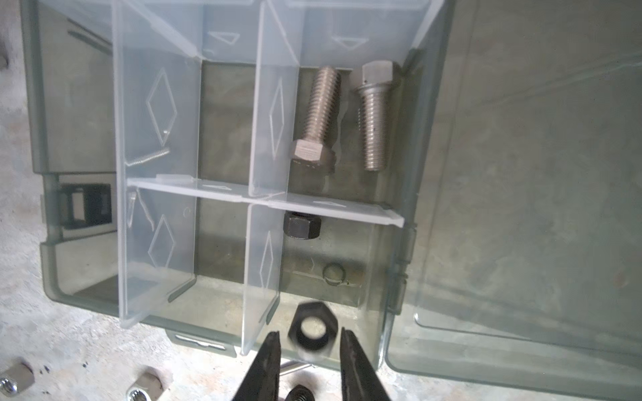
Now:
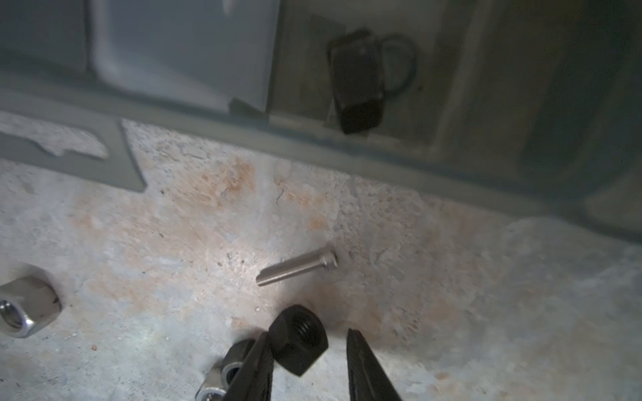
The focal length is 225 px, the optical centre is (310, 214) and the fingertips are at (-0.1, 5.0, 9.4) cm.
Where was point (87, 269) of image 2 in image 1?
[181, 368]
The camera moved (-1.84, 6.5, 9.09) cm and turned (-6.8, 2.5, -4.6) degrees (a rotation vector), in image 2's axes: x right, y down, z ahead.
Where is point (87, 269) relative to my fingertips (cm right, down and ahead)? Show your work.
In image 1: (181, 368)
Lens distortion: small
Corrected for the turn = (181, 368) rotated by (6.8, -2.5, 4.6) degrees = (166, 325)
Disparity in x = 166 - 87 = 79 px
Pixels from centre = 166 - 310 = -144 px
Depth = (focal length · move right - pixels from centre · move ahead) / disparity = (225 · (-1.84) - (-144) · 9.09) / 79 = (-414 - (-1308.96)) / 79 = 894.96 / 79 = 11.3 cm
Right of the camera ≈ -11.2 cm
Down from the camera ≈ 2.5 cm
From the fingertips = (right, down, depth) - fingertips = (-11.2, 2.5, 11.3) - (-0.1, 5.0, 9.4) = (-11.1, -2.5, 1.9) cm
If I closed now, would that point be between the fingertips? no
